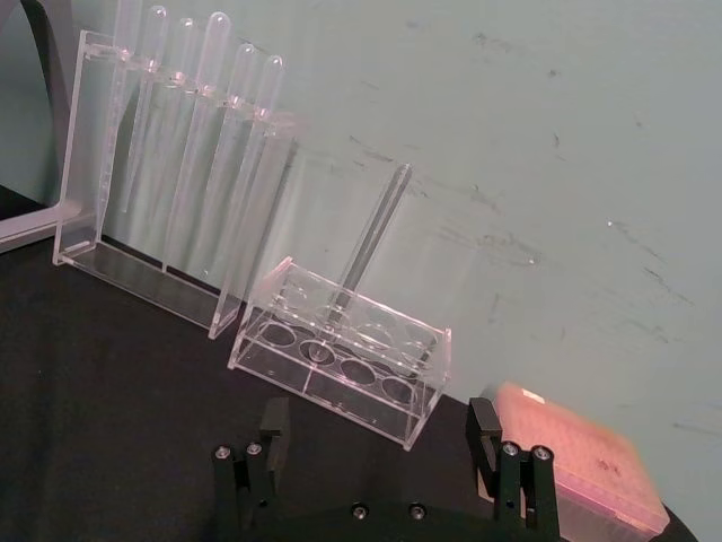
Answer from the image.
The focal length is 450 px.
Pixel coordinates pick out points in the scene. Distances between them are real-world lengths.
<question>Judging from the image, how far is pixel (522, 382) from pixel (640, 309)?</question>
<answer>4.5 inches</answer>
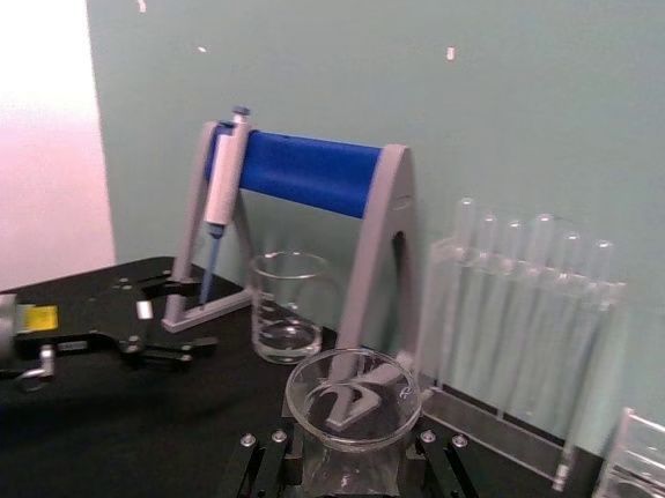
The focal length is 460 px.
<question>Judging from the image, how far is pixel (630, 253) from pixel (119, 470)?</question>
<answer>18.6 inches</answer>
